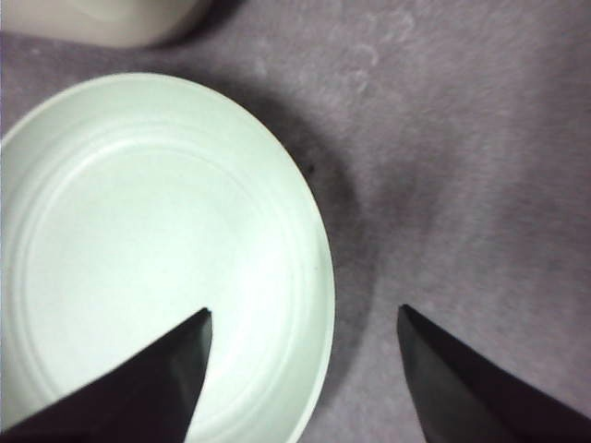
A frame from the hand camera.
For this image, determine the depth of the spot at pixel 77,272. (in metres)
0.217 metres
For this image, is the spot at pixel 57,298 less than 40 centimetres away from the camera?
yes
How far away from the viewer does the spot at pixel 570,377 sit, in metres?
0.162 metres
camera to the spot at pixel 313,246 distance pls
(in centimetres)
17.1 centimetres
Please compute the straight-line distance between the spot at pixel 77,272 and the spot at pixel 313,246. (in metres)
0.131 metres
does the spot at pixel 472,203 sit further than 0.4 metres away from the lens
no
